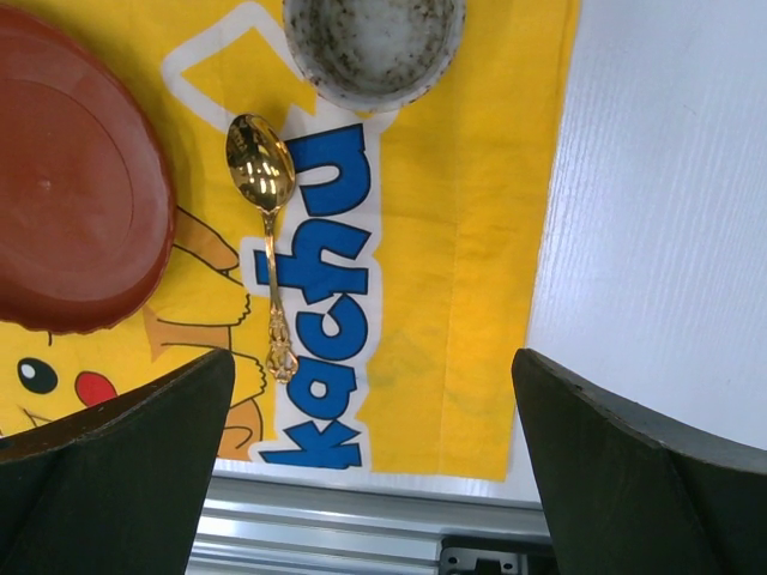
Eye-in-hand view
[request] lateral delta fingertips to the plate at pixel (x=86, y=191)
Use cm.
[reply] Approximately 16.3 cm to the left.
[request] lateral delta fingertips to the spoon at pixel (x=259, y=161)
Use cm.
[reply] Approximately 5.6 cm to the left.
[request] How much distance separates the camera from the grey speckled bowl at pixel (x=374, y=54)? Use cm.
[reply] Looks like 21.8 cm.
